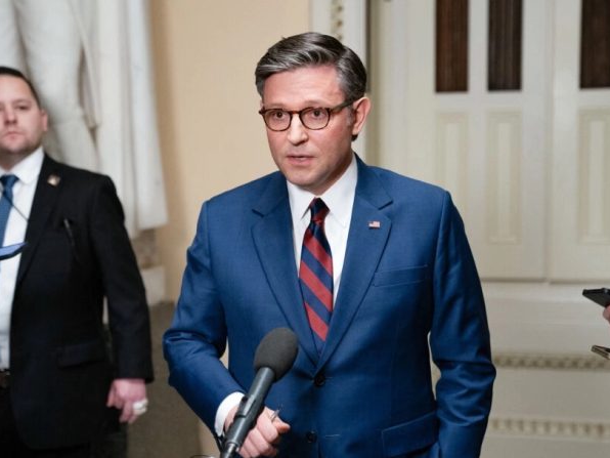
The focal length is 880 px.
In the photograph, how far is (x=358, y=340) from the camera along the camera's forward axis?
174 cm

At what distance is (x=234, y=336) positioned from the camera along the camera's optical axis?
1.84m

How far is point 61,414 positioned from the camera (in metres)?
2.71

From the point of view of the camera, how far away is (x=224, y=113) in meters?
3.64

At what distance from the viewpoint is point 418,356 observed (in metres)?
1.82

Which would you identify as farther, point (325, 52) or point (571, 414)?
point (571, 414)

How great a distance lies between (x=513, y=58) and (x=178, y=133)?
1.47 metres

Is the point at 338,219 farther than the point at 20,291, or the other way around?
the point at 20,291

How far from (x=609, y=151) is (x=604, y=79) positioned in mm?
304

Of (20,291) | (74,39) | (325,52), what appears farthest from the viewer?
(74,39)

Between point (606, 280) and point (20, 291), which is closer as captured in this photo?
point (20, 291)

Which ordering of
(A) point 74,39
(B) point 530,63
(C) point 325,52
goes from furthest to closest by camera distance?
(B) point 530,63 → (A) point 74,39 → (C) point 325,52

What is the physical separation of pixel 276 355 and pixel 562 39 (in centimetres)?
284

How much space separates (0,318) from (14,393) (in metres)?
0.23

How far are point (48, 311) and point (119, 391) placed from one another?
13.5 inches

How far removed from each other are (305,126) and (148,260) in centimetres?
192

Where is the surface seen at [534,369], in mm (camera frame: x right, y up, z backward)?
(1003, -612, -3860)

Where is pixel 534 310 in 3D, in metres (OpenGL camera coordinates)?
(1.01, -0.36, -3.87)

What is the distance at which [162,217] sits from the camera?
3437mm

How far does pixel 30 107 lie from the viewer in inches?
112

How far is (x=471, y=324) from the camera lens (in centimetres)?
181

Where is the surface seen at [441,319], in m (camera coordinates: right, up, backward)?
(0.28, -0.18, -1.80)

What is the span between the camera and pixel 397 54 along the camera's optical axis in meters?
3.89
